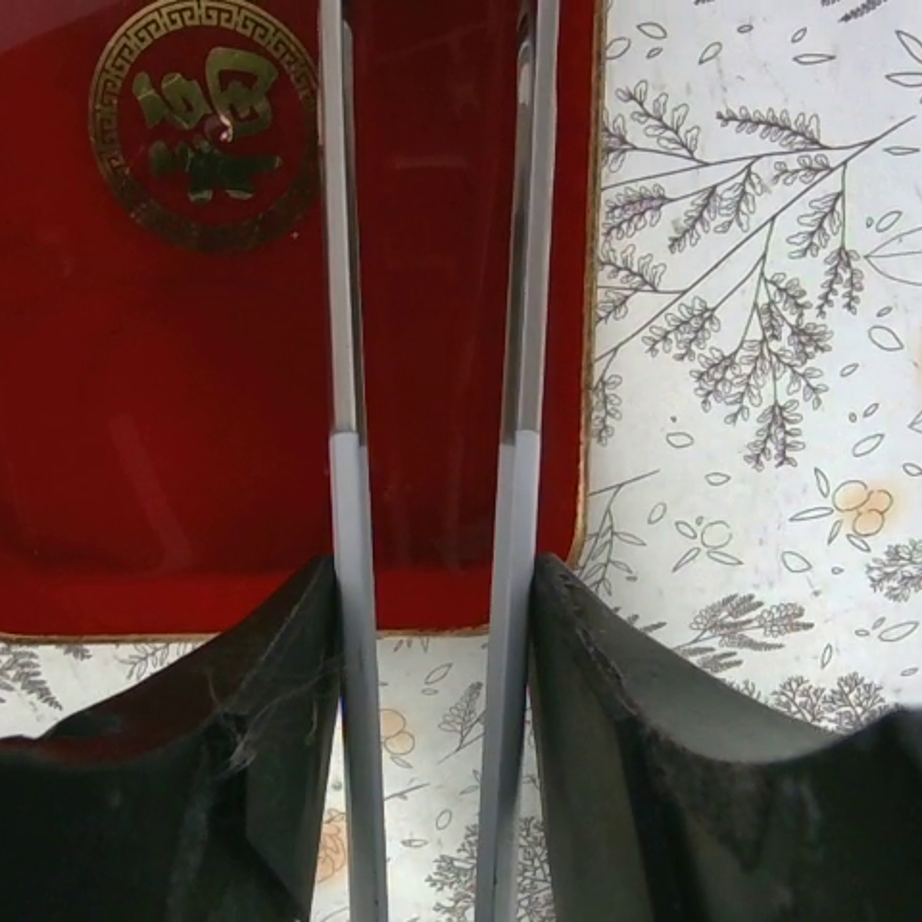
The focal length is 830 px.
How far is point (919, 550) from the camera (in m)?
0.225
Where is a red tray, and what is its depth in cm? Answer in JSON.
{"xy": [81, 296], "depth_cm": 20.1}
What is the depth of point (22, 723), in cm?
23.7
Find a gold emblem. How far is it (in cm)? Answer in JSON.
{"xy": [206, 75], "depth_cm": 18.6}
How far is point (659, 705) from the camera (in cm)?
7.9
